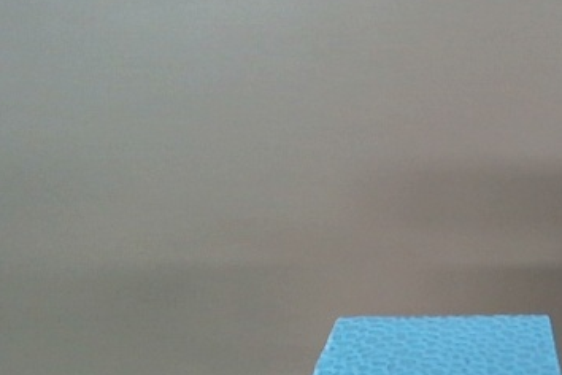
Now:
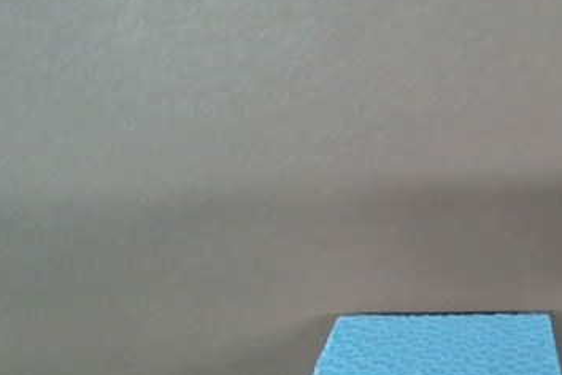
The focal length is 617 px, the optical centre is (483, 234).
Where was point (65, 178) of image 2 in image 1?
[449, 125]
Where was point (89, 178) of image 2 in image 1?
[462, 126]
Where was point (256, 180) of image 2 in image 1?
[555, 132]
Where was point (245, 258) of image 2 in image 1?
[542, 175]
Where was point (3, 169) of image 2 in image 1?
[415, 118]
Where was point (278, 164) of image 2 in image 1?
out of view
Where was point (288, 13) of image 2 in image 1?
out of view
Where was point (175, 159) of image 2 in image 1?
[512, 118]
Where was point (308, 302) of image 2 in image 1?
out of view
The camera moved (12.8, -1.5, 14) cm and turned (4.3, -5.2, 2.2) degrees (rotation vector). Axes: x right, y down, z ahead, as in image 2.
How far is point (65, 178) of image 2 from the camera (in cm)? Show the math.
Match in image 1: (449, 125)
Lens distortion: small
Without the rotation = (449, 125) rotated by (-4.3, 5.2, -2.2) degrees = (502, 173)
Shift in x = 502 − 65 = 437 px
Pixels from centre = 502 − 483 = 19 px
Depth = (focal length × move right − pixels from centre × move ahead) ÷ shift = (617 × 12.8 − 19 × 14) ÷ 437 = (7897.6 − 266) ÷ 437 = 7631.6 ÷ 437 = 17.5 cm
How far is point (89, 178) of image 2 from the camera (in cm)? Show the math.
Match in image 1: (462, 126)
Lens distortion: small
Without the rotation = (462, 126) rotated by (-4.3, 5.2, -2.2) degrees = (515, 173)
Shift in x = 515 − 89 = 426 px
Pixels from centre = 515 − 483 = 32 px
Depth = (focal length × move right − pixels from centre × move ahead) ÷ shift = (617 × 12.8 − 32 × 14) ÷ 426 = (7897.6 − 448) ÷ 426 = 7449.6 ÷ 426 = 17.5 cm
